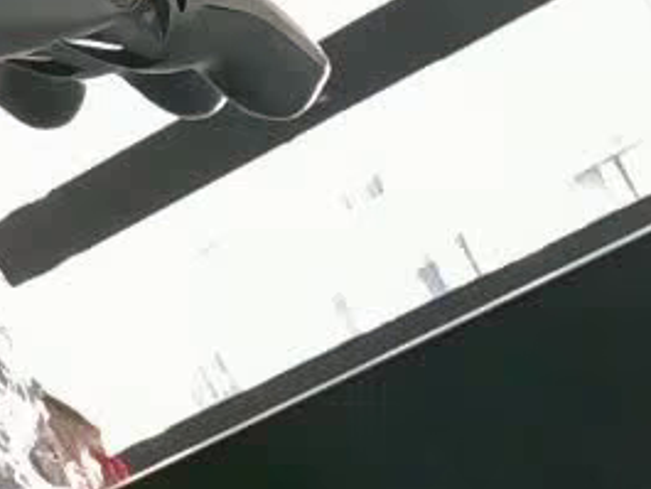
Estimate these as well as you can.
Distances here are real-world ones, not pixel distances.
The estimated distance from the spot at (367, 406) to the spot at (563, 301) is 5.0 cm.
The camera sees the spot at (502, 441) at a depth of 25.8 cm.
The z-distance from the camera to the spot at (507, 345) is 26.0 cm.
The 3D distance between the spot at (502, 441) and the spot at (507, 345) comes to 2.2 cm.
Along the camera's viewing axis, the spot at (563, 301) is 26.1 cm out.
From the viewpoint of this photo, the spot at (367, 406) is 26.1 cm away.
